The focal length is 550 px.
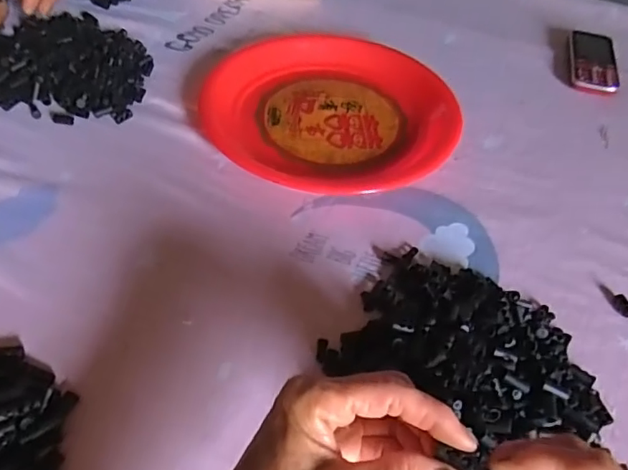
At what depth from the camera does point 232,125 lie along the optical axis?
1.818 ft

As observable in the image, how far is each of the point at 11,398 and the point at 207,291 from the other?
0.476ft

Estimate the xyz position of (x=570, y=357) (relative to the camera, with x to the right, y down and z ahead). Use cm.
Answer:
(18.8, 9.0, 40.3)

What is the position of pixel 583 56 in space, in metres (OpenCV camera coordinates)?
(0.322, -0.214, 0.657)

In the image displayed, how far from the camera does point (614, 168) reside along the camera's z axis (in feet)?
1.787

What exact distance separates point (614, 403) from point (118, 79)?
0.546 metres

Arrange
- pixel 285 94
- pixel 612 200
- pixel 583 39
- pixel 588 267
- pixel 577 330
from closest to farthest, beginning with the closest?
pixel 577 330
pixel 588 267
pixel 612 200
pixel 285 94
pixel 583 39

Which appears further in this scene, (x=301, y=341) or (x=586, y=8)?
(x=586, y=8)

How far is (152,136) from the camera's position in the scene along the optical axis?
538 millimetres

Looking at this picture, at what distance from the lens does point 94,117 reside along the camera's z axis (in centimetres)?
56.1

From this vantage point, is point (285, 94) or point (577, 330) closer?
point (577, 330)

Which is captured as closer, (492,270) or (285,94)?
(492,270)

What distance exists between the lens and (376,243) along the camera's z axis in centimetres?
46.7

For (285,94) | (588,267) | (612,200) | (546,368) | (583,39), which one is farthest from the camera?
(583,39)

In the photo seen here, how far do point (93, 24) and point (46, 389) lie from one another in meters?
0.510

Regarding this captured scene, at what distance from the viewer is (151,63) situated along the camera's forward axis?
2.066 feet

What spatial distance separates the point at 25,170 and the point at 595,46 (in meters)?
0.656

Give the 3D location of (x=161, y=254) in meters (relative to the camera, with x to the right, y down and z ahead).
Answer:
(-0.121, 0.016, 0.436)

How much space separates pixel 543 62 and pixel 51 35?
0.594 meters

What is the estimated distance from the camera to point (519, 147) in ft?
1.856

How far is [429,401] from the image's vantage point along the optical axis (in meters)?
0.251

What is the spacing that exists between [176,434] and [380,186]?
11.06 inches

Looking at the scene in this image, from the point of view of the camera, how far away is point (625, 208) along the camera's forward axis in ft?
1.665
